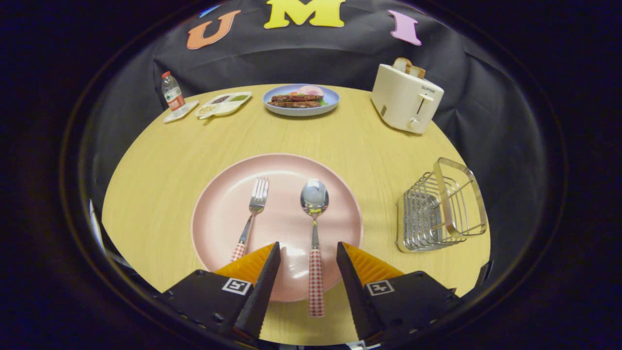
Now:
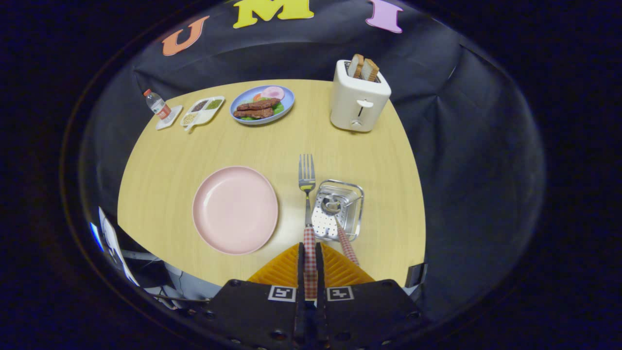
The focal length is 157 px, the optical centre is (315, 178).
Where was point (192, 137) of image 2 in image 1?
[208, 129]
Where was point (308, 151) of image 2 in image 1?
[366, 148]
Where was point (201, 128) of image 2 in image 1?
[222, 119]
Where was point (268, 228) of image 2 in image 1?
hidden
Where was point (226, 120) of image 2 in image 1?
[255, 112]
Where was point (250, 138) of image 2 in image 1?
[289, 129]
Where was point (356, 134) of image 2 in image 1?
[411, 136]
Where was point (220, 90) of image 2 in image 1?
[244, 89]
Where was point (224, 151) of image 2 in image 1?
[253, 142]
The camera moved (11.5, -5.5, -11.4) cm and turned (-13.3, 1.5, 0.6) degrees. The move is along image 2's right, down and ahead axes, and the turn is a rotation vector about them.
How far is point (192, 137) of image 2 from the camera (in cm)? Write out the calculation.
Match in image 1: (208, 129)
Lens distortion: too large to triangulate
Depth by eye ~ 36.5 cm
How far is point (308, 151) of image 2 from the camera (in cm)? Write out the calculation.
Match in image 1: (366, 148)
Lens distortion: too large to triangulate
Depth by eye ~ 37.8 cm
